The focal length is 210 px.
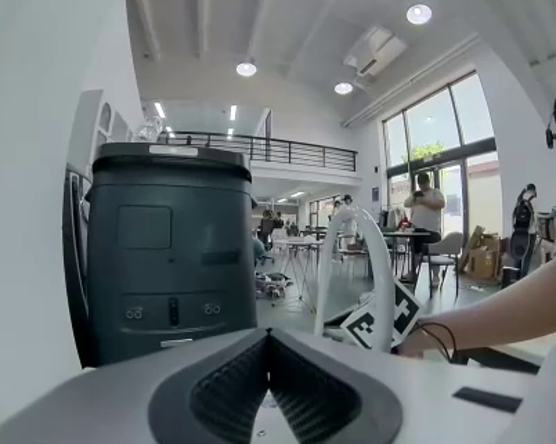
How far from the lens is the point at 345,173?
251.00 inches

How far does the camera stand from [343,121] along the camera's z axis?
6.279 metres

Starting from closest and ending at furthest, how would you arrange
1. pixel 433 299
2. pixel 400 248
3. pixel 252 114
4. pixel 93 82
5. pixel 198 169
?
pixel 198 169 → pixel 93 82 → pixel 433 299 → pixel 400 248 → pixel 252 114

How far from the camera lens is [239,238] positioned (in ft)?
2.158

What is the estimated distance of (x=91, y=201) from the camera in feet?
1.595

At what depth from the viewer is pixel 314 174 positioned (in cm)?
614.0

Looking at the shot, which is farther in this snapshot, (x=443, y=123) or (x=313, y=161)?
(x=313, y=161)

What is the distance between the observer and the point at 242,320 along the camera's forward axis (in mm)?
649

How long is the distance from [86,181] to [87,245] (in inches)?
20.77

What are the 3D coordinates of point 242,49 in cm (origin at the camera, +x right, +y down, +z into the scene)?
(-85.2, -455.3, 455.7)

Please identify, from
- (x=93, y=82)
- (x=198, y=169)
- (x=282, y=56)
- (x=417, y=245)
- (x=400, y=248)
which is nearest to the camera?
(x=198, y=169)

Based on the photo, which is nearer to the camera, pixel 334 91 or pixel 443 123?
pixel 443 123

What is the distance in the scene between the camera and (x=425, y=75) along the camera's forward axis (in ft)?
12.448

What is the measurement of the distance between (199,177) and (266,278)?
2102mm

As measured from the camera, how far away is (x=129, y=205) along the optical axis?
0.500m

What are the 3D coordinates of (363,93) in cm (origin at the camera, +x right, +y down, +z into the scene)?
(252.5, -377.4, 543.5)

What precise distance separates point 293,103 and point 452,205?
16.454 ft

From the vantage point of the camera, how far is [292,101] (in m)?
5.737

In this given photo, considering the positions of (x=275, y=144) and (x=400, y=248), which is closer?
(x=400, y=248)

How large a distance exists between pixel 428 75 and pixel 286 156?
13.853ft

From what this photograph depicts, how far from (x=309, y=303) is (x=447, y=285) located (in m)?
2.153

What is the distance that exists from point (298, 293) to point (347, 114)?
6.021m

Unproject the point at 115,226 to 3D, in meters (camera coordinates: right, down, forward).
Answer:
(-0.450, 0.009, 0.485)
